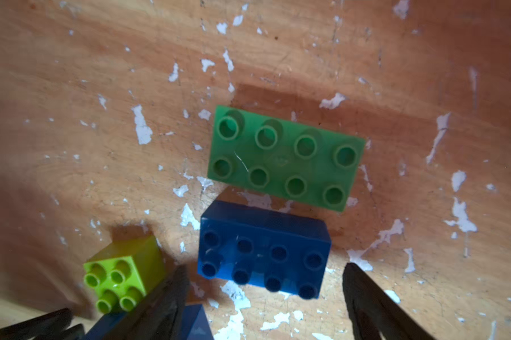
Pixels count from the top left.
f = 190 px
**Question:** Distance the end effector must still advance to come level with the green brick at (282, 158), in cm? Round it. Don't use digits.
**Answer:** one centimetre

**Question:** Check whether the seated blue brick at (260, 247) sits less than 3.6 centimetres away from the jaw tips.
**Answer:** yes

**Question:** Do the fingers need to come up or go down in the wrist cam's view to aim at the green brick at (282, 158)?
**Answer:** up

